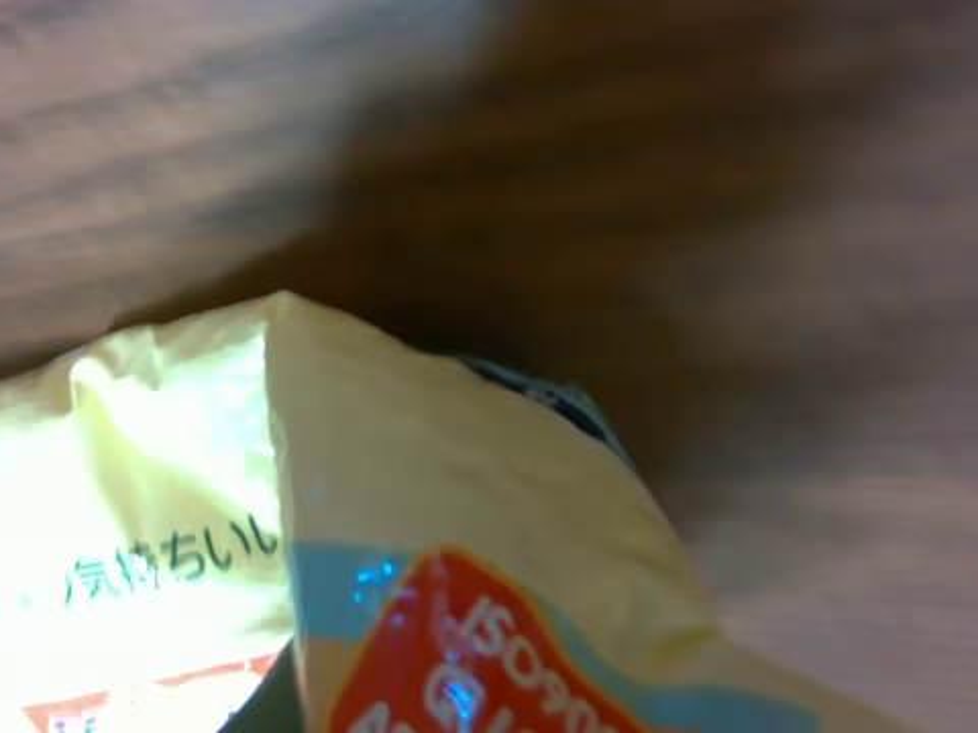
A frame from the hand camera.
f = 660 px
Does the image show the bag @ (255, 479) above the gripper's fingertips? Yes
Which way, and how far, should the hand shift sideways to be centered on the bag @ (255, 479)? Left: 0.020 meters
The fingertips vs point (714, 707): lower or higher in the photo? Higher
